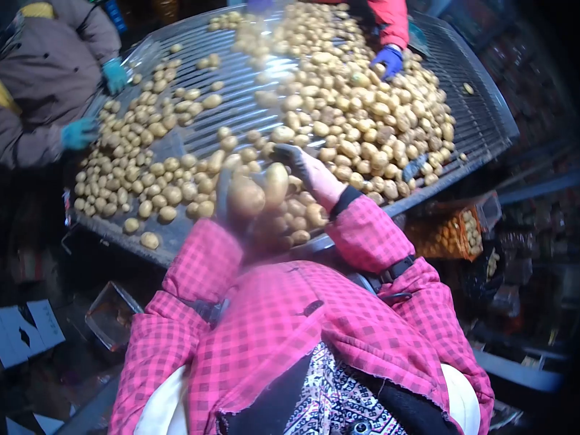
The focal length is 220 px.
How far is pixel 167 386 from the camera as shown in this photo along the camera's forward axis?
146 mm

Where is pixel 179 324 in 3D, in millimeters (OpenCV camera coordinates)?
(-155, 156, 265)

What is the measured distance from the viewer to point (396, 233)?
335mm

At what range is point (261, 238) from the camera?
1.738 ft

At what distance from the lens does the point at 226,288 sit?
34.8cm

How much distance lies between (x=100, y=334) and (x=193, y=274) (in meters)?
0.836

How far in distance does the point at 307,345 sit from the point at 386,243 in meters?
0.234

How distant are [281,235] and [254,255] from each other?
83 mm

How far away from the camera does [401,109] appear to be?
22.07 inches

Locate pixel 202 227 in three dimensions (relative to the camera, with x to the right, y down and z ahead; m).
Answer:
(-0.139, 0.016, 0.336)

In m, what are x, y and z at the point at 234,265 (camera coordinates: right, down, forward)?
(-0.090, 0.080, 0.358)

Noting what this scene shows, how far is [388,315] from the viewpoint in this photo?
7.99 inches

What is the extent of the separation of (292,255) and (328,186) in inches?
9.43

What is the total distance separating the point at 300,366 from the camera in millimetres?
132

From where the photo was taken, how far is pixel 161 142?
1.860ft

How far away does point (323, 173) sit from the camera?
0.363 meters

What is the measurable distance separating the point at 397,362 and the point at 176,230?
562 millimetres
